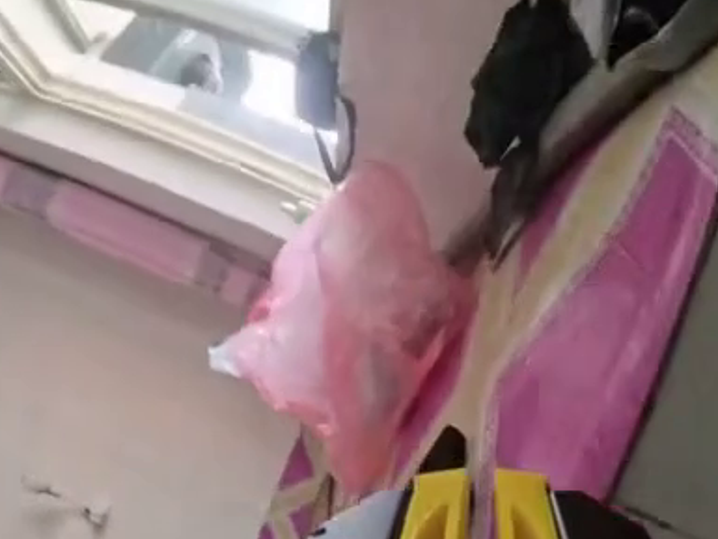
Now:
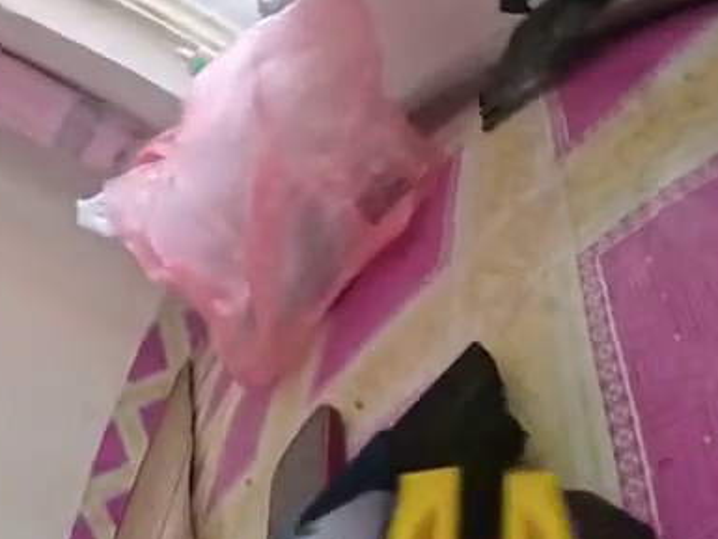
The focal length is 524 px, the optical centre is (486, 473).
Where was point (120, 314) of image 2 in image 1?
[271, 430]
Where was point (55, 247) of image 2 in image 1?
[205, 372]
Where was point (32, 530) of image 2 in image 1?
out of view
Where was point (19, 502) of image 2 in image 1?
out of view
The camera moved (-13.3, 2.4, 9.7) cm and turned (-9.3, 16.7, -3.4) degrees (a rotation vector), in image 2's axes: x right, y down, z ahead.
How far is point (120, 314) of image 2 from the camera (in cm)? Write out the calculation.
Same point in image 1: (271, 430)
Lens distortion: too large to triangulate
Depth ≈ 200.3 cm
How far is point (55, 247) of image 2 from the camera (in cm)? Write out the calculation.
Same point in image 1: (205, 372)
Lens distortion: too large to triangulate
Depth ≈ 174.6 cm
